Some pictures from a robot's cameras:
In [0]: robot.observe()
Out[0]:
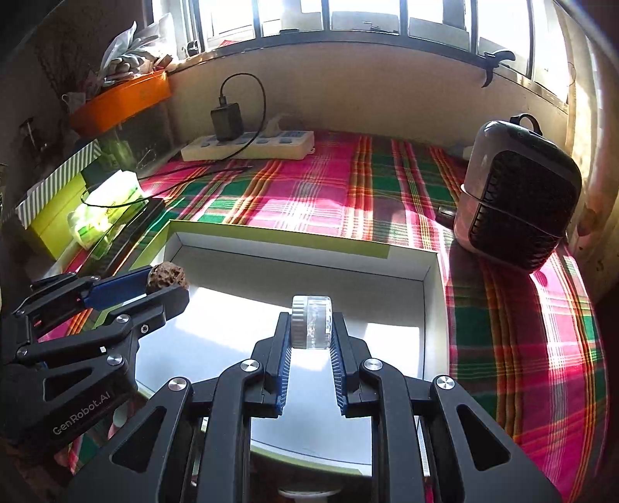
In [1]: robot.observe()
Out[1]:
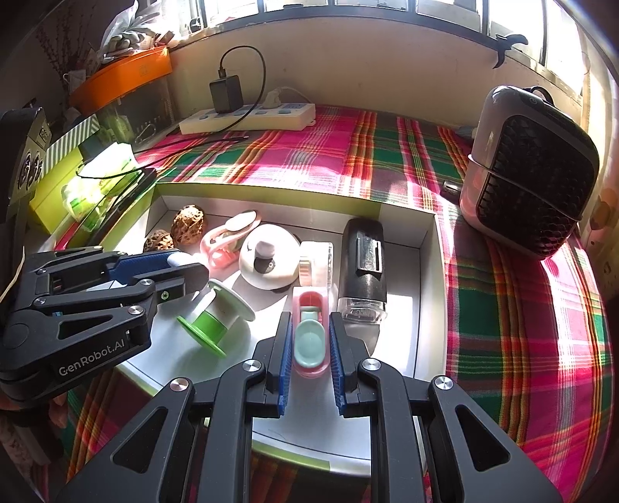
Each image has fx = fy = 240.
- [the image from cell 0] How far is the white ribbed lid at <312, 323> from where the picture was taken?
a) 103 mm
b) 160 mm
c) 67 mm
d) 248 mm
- a
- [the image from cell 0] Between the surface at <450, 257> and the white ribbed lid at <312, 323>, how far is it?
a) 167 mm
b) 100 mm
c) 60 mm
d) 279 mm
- a
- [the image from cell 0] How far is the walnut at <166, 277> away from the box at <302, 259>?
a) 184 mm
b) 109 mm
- b
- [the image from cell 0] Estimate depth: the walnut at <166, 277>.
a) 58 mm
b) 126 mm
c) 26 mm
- b
